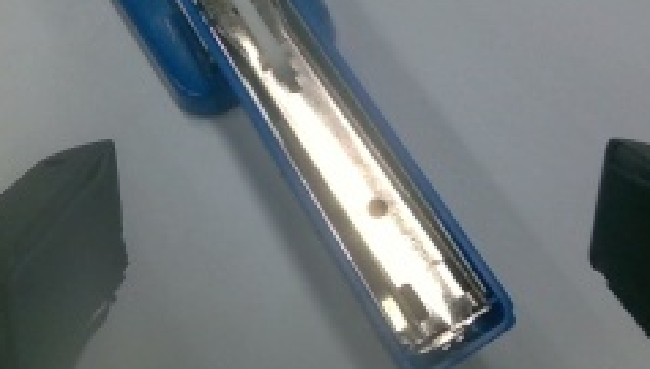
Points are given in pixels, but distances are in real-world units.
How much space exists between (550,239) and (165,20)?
116mm

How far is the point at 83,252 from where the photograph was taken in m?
0.08

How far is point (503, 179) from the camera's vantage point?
15.6cm

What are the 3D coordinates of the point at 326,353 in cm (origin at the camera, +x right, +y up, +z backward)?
(0.0, -4.0, -14.6)

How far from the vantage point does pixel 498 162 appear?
6.21 inches

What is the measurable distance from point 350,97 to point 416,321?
48 millimetres

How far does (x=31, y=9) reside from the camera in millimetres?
173

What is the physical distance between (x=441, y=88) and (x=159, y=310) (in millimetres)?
94

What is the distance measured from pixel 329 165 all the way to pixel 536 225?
6.2 cm

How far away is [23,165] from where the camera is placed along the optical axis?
0.16 metres

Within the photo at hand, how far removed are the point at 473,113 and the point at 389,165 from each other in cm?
5.0

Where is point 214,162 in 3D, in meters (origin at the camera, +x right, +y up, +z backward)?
(-0.030, 0.006, -0.159)

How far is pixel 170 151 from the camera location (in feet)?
0.53

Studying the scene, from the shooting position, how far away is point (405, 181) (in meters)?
0.12

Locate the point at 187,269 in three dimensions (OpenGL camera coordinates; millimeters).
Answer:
(-35, -21, -152)

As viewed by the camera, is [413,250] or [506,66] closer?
[413,250]

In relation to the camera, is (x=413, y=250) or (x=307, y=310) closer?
(x=413, y=250)

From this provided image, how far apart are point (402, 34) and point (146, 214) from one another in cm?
8.7

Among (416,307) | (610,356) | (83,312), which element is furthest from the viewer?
(610,356)

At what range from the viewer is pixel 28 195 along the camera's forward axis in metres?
0.08

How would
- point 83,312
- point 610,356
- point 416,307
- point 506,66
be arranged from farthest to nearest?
point 506,66 > point 610,356 > point 416,307 > point 83,312

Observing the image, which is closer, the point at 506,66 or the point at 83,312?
the point at 83,312

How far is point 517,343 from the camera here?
0.15m
